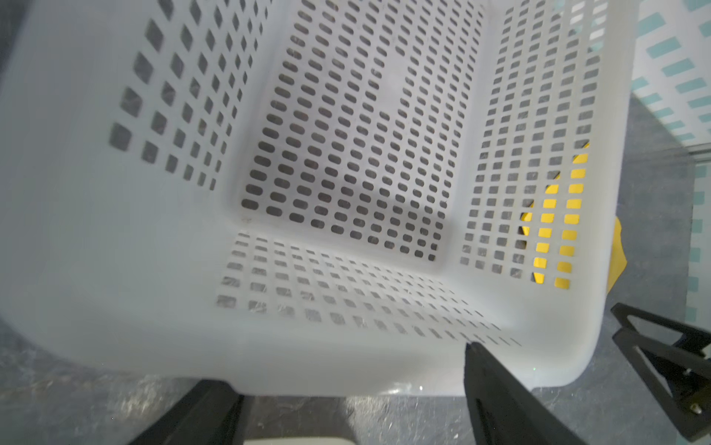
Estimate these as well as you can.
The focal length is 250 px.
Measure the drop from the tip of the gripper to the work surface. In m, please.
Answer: 0.099 m.
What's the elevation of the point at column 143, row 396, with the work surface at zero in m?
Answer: 0.000 m.
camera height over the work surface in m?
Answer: 0.185 m.
